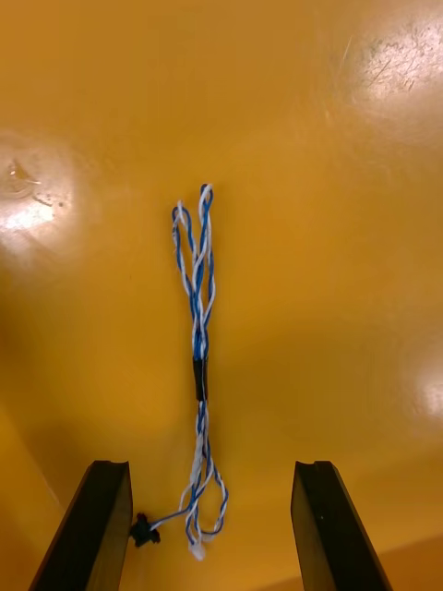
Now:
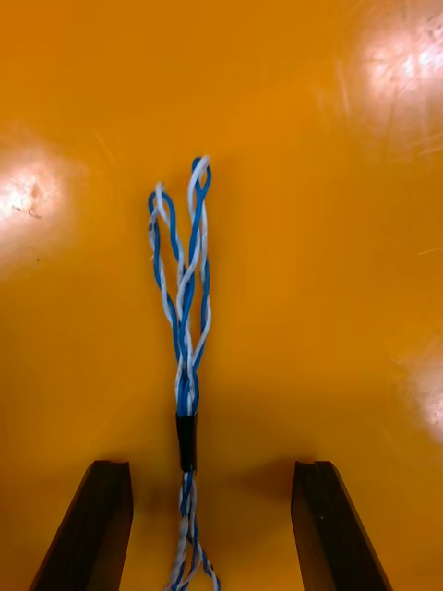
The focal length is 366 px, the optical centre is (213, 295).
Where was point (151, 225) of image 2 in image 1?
[174, 228]
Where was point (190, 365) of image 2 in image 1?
[202, 323]
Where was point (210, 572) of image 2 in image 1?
[220, 482]
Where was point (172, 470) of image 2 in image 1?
[190, 402]
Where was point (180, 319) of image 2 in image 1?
[194, 291]
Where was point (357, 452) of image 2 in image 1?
[323, 386]
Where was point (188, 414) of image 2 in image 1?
[201, 358]
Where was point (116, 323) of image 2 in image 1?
[151, 295]
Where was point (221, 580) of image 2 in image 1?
[228, 489]
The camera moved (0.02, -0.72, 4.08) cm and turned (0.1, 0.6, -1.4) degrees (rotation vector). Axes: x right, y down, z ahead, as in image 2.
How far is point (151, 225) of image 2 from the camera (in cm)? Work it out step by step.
Same point in image 1: (174, 228)
Lens distortion: small
With the camera's turn undone = (174, 228) rotated by (-0.1, -0.6, 1.4) degrees = (172, 228)
Shift in x = 172 − 151 = 21 px
Pixels from centre = 172 − 213 = -41 px
Depth = (focal length × move right − pixels from centre × move ahead) / shift = (366 × 0.02 − (-41) × 4.08) / 21 = (7.32 − (-167.28)) / 21 = 174.6 / 21 = 8.3 cm
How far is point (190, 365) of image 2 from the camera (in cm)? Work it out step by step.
Same point in image 1: (202, 323)
Lens distortion: small
With the camera's turn undone = (202, 323) rotated by (-0.1, -0.6, 1.4) degrees = (197, 323)
Shift in y = 323 − 365 = -42 px
Pixels from centre = 323 − 295 = 28 px
Depth = (focal length × move down − pixels from centre × move ahead) / shift = (366 × (-0.72) − 28 × 4.08) / (-42) = (-263.52 − 114.24) / (-42) = -377.76 / (-42) = 9.0 cm
